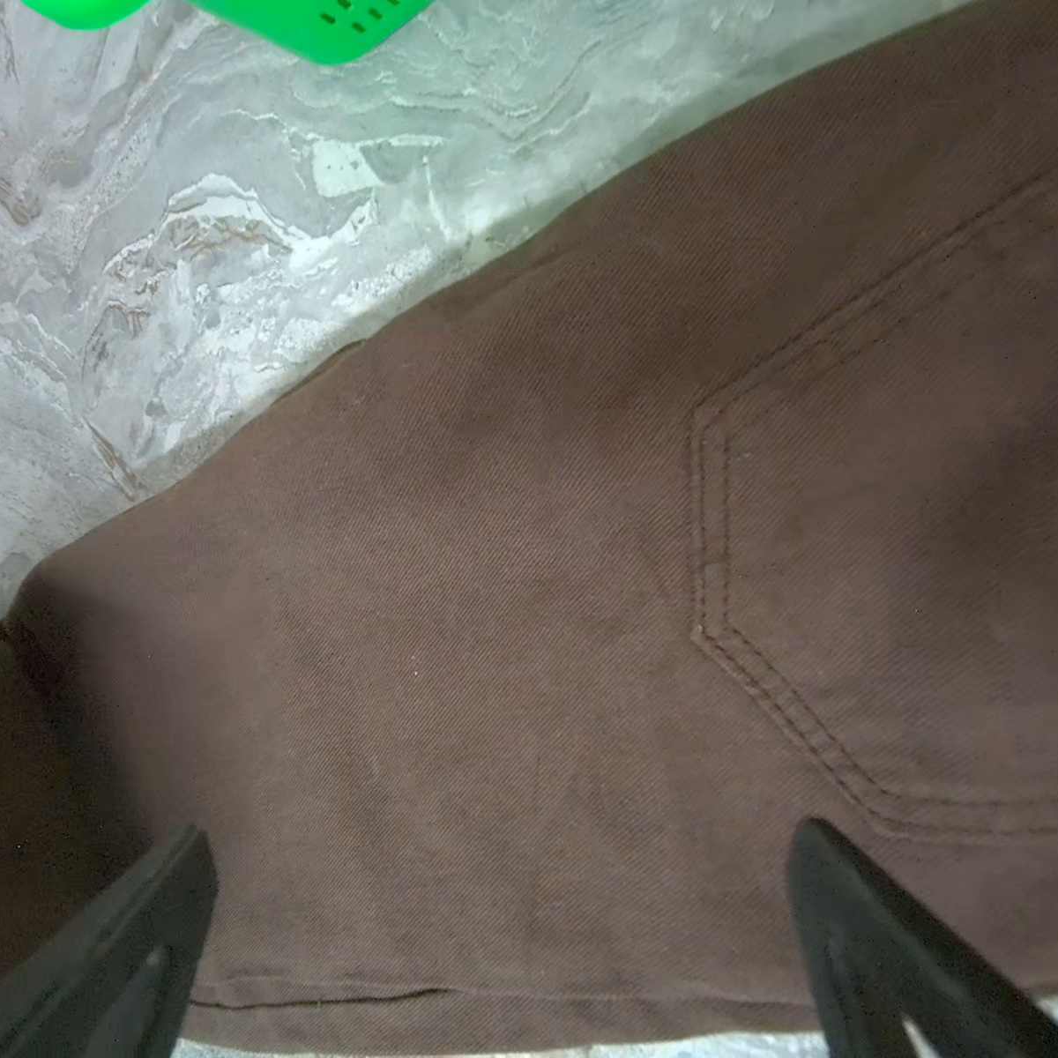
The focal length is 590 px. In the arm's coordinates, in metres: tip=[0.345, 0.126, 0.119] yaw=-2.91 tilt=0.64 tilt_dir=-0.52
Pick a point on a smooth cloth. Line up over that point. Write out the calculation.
Smooth cloth: at (855, 497)
Spot straight below the gripper: (632, 690)
Offset right in the picture ≈ 0.056 m
Offset up in the picture ≈ 0.053 m
Picture right, in the arm's axes = (cos(yaw), sin(yaw)) = (cos(-2.91), sin(-2.91)) = (-0.973, -0.230)
Picture up, in the arm's axes = (-sin(yaw), cos(yaw)) = (0.230, -0.973)
Move = offset right * picture right + offset up * picture up = 0.056 * (-0.973, -0.230) + 0.053 * (0.230, -0.973) = (-0.042, -0.064) m
Target = tip + move = (0.345, 0.126) + (-0.042, -0.064) = (0.303, 0.062) m
Distance to move = sqrt((-0.042)^2 + (-0.064)^2) = 0.077 m
Already lined up (within 0.02 m)? 0.077 >= 0.02, so no
